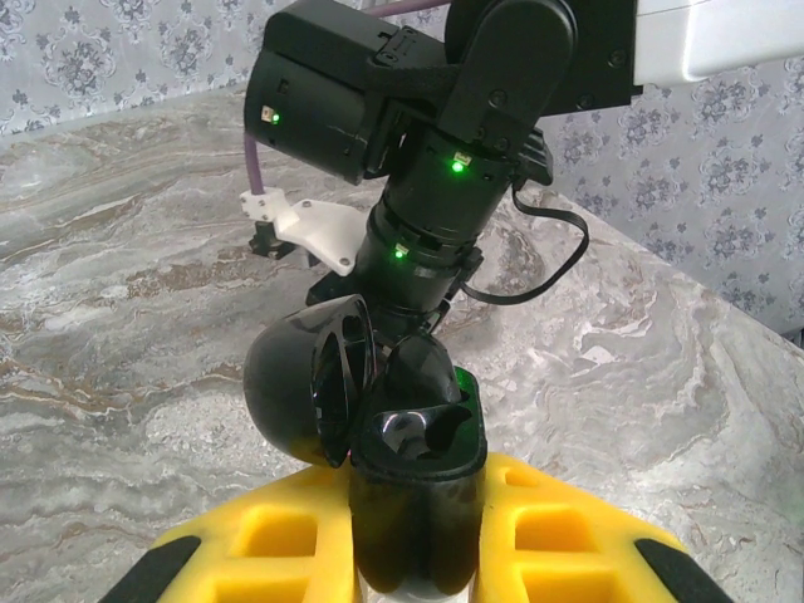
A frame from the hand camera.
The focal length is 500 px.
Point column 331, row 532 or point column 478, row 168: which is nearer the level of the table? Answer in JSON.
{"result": "point column 478, row 168"}
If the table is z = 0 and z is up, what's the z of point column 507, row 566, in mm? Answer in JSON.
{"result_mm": 244}
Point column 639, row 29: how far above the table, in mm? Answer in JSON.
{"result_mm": 268}
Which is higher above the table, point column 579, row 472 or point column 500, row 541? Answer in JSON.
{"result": "point column 500, row 541"}
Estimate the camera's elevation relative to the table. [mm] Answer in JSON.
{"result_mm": 302}
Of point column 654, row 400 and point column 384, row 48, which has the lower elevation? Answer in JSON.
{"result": "point column 654, row 400"}
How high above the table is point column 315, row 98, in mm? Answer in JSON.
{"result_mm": 197}
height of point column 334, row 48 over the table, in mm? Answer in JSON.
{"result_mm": 218}
